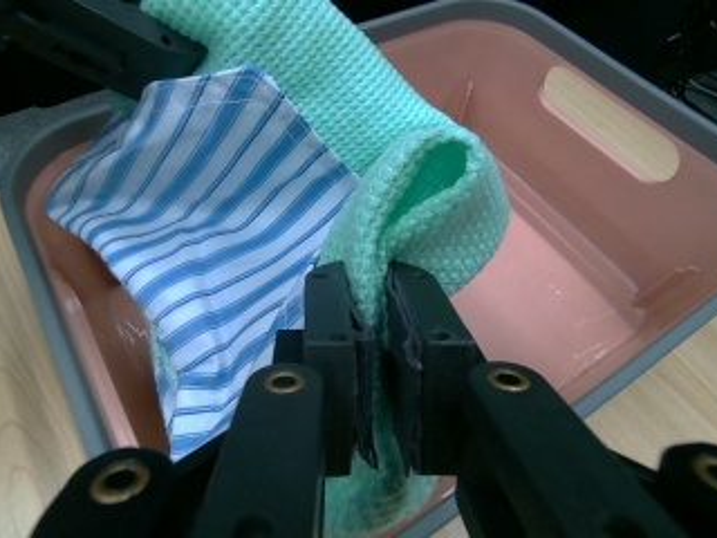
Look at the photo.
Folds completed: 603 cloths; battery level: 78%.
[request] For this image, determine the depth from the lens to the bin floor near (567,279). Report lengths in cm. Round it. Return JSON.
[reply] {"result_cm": 27}
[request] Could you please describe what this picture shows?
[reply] A black gripper is pinching a textured cloth over a pink bin with a grey rim, with blue-and-white striped fabric beside it.
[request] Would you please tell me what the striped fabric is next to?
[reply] The striped fabric is next to the green textured cloth.
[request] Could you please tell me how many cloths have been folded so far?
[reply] So far, 603 cloths have been folded.
